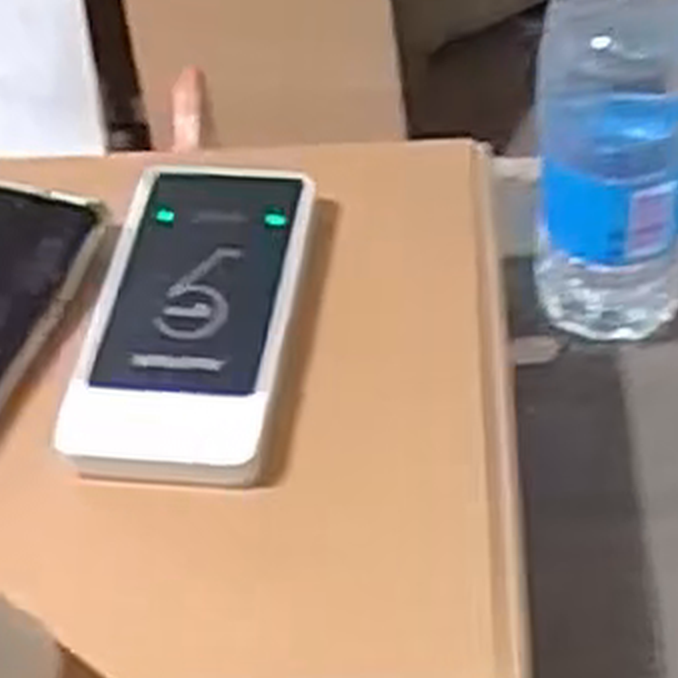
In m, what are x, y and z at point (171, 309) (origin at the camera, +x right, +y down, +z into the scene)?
(-0.063, -0.011, 0.528)

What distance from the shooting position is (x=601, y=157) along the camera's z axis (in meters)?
0.56

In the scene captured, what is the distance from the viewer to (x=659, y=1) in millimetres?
511

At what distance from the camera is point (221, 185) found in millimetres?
575

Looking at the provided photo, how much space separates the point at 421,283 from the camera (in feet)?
2.03

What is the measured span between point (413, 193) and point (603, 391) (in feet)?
0.39

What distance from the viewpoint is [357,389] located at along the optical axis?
0.64 meters

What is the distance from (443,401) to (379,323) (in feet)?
0.15

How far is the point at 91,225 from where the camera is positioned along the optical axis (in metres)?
0.56

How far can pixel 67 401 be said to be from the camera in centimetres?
51.0

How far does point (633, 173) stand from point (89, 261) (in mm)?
217

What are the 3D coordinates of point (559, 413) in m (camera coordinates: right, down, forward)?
(0.097, 0.033, 0.615)

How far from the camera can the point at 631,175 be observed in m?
0.55

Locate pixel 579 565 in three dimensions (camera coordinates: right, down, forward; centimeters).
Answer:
(9.8, 9.2, 56.8)

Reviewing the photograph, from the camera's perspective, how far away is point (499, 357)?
62.0cm
